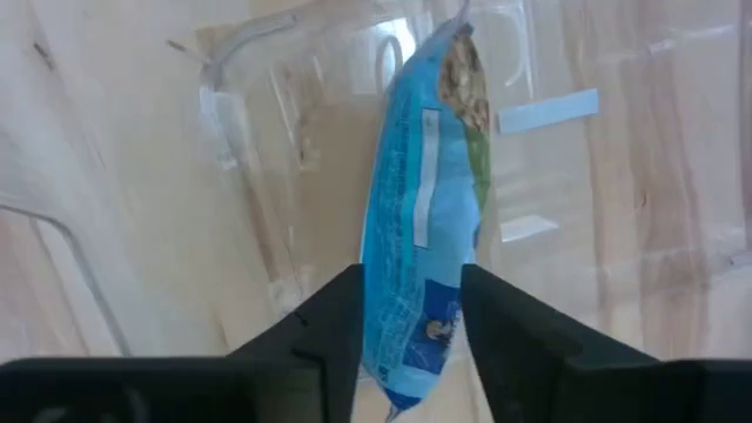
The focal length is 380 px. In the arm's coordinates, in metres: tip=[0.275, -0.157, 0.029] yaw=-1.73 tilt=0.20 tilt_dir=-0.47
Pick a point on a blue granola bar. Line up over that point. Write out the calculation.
Blue granola bar: at (418, 187)
Where the gripper would land: (408, 267)
Error right in the image ≈ 0.002 m
Error up in the image ≈ 0.025 m
Image right, in the arm's axes = (cos(yaw), sin(yaw)) = (cos(-1.73), sin(-1.73)) = (-0.159, -0.987)
Image up, in the arm's axes = (-sin(yaw), cos(yaw)) = (0.987, -0.159)
Move = error right × image right + error up × image up = 0.002 × (-0.159, -0.987) + 0.025 × (0.987, -0.159) = (0.024, -0.006) m
New position = tip + move = (0.275, -0.157) + (0.024, -0.006) = (0.299, -0.163) m
Distance to move = √(0.024² + (-0.006)²) = 0.025 m
Already lined up (within 0.02 m)? 0.025 ≥ 0.02, so no
